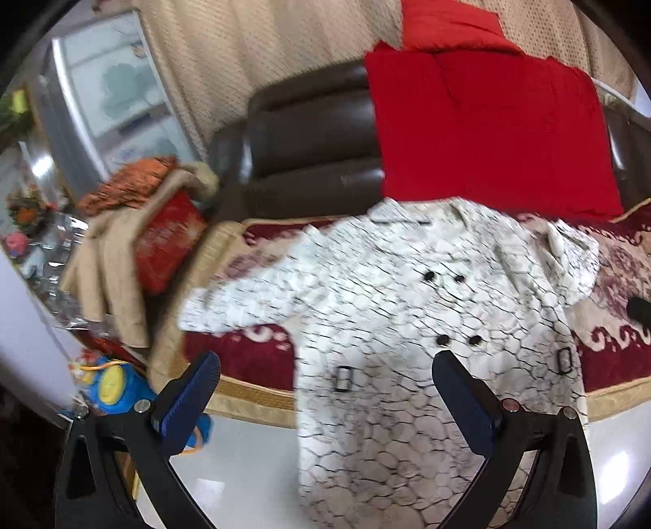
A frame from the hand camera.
what depth is the spot at pixel column 240, row 288 at
a. 0.482 m b. 1.013 m
-> a
Is the spot at pixel column 510, row 322 more remote from the camera than the spot at pixel column 312, row 64?
a. No b. Yes
-> a
Range to the spot at pixel column 182, row 230?
a. 1.652 m b. 0.615 m c. 1.008 m
-> b
